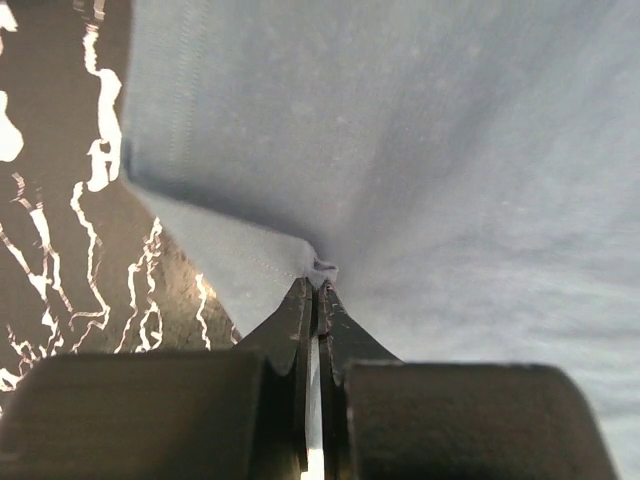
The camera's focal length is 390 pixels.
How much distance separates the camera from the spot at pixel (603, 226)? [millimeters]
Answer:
161 mm
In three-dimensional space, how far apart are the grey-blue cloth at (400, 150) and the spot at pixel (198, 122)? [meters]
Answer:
0.085 m
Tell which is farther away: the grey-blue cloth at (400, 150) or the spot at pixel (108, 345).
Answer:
the spot at pixel (108, 345)
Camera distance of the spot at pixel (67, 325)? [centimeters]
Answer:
19.9 cm
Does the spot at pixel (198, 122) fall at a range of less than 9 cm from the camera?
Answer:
no
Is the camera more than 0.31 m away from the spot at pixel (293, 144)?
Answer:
no
